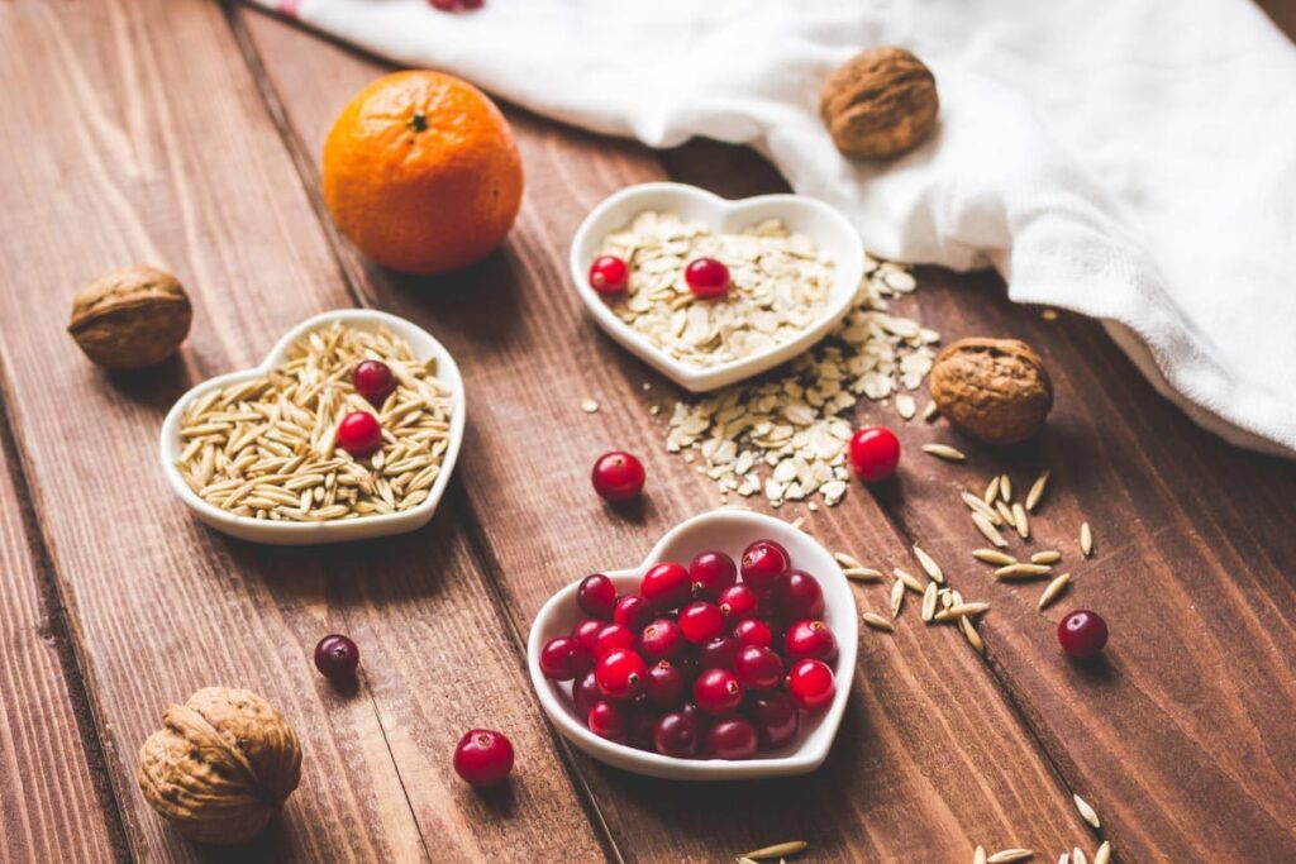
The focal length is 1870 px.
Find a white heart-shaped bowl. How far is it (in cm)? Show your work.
Location: (685, 550)
Edges: (542, 703), (853, 602)
Apparent size = √((853 - 542)² + (703 - 602)²) = 327 px
Physical size ≈ 8.7 cm
Depth = focal length × physical size / apparent size = 1870 × 8.7 / 327 = 49.8 cm
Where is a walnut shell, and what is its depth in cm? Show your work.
Location: (220, 764)
Edges: (152, 805), (289, 725)
Apparent size = √((289 - 152)² + (805 - 725)²) = 159 px
Physical size ≈ 4.0 cm
Depth = focal length × physical size / apparent size = 1870 × 4.0 / 159 = 47.0 cm
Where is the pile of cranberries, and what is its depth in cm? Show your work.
Location: (700, 654)
Edges: (544, 672), (834, 639)
Apparent size = √((834 - 544)² + (672 - 639)²) = 292 px
Physical size ≈ 7.7 cm
Depth = focal length × physical size / apparent size = 1870 × 7.7 / 292 = 49.3 cm
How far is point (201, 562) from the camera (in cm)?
53.5
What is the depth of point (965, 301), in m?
0.599
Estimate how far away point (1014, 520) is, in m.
0.543
